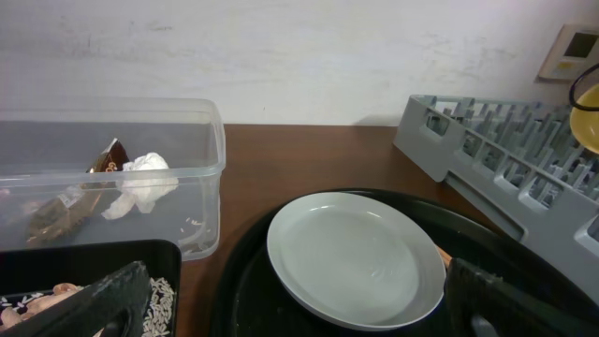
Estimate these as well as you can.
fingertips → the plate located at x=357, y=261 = 25.8 cm
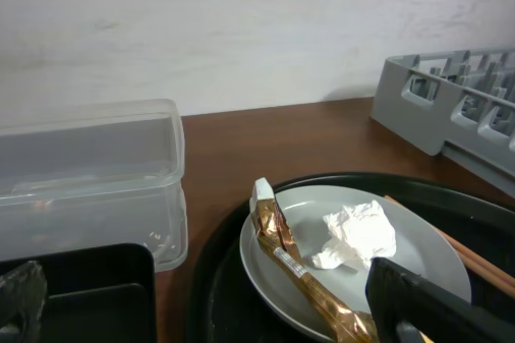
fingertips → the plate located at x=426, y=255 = 29.6 cm
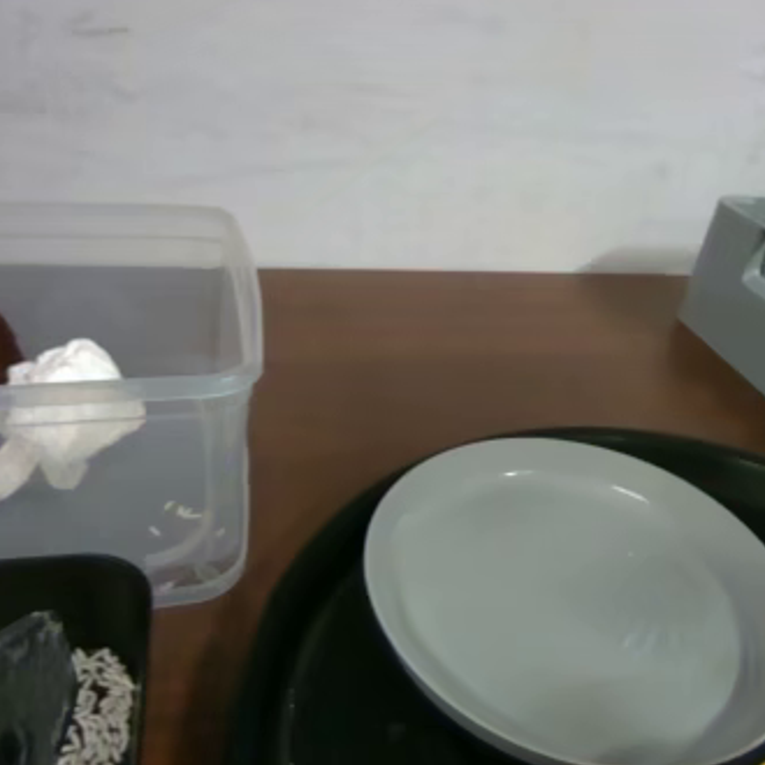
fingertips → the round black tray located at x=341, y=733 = 20.0 cm
